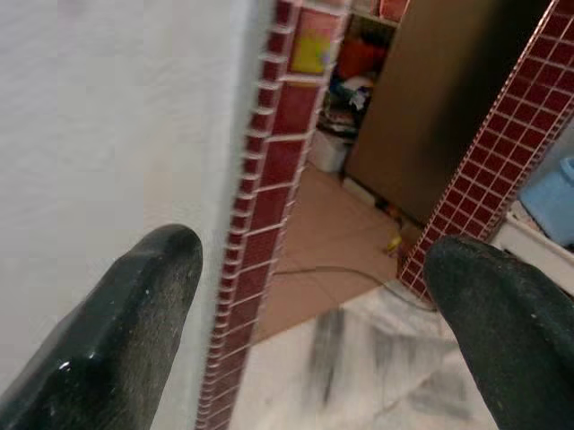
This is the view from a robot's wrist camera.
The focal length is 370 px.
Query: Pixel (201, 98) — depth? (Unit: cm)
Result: 27.5
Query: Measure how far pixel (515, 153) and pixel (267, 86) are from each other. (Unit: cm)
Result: 102.2
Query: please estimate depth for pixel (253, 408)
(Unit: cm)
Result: 87.5
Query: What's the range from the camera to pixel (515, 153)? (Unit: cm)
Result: 106.4
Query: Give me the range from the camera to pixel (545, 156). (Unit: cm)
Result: 107.3
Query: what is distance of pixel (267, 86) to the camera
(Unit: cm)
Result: 30.0
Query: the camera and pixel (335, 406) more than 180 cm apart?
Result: nope
